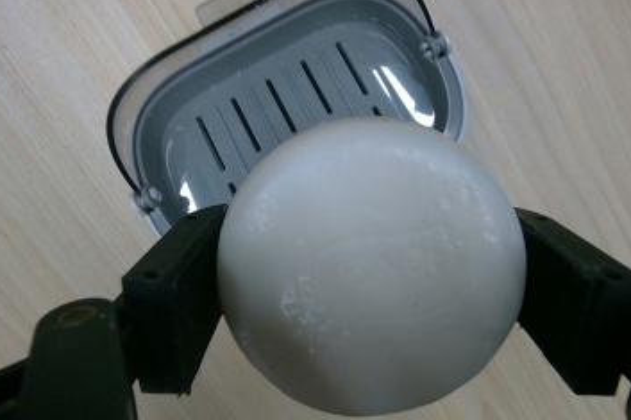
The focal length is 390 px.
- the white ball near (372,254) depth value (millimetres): 73
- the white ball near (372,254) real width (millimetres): 61
